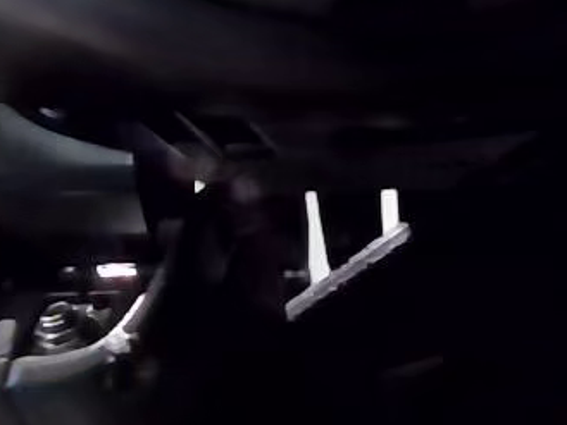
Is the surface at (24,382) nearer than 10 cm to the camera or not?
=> Yes.
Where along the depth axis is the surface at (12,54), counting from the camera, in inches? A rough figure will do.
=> 3 in.
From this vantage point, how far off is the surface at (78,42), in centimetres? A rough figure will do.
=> 6 cm.
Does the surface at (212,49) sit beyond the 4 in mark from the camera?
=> No.
